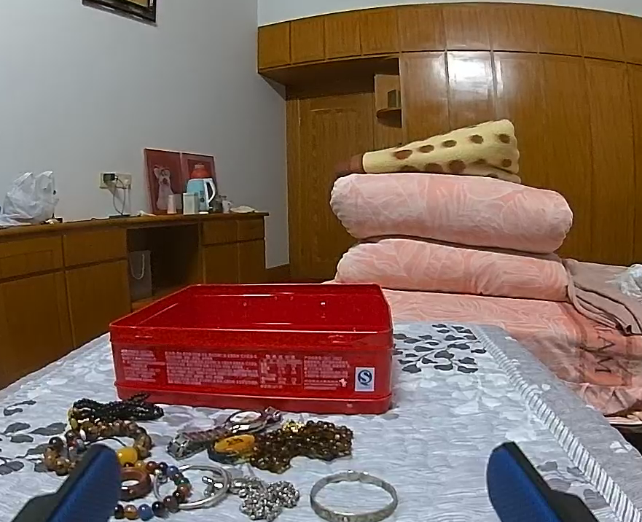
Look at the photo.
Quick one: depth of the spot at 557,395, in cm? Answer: 35.8
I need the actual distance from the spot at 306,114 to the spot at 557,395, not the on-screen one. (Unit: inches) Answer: 169.7
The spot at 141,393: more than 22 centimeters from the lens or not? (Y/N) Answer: Y.
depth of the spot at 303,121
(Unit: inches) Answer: 171.6
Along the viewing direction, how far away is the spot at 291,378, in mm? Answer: 342
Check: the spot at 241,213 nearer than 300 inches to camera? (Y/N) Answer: Y.
